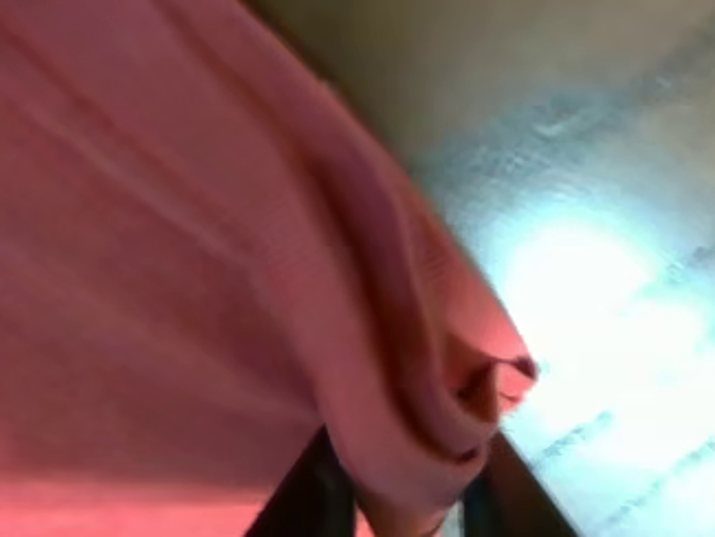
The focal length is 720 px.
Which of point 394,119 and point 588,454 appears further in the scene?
point 588,454

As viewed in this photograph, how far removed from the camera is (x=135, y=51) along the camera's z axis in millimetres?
76

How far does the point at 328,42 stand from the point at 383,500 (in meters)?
0.057

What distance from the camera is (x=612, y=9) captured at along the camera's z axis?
0.078m

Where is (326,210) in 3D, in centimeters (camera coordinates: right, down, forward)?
(-0.3, -0.7, 8.4)

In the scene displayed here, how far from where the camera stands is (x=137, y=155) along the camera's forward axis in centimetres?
8.1

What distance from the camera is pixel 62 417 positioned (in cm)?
9.7

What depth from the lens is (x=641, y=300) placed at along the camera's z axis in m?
0.094

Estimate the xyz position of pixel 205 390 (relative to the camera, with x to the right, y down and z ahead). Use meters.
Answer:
(-0.019, 0.016, 0.095)

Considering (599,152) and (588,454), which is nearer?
(599,152)

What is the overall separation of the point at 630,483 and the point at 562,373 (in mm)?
24

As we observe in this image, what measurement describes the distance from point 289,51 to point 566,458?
0.230 ft

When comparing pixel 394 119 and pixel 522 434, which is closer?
pixel 394 119

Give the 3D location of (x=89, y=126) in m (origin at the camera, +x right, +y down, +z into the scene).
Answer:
(-0.029, -0.016, 0.080)

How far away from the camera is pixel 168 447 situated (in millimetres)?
99

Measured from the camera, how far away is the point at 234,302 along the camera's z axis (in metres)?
0.089

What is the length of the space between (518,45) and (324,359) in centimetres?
4.4

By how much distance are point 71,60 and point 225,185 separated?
21 mm

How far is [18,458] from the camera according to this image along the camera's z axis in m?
0.099

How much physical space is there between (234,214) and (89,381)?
0.031 metres

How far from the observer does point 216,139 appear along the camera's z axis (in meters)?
0.080
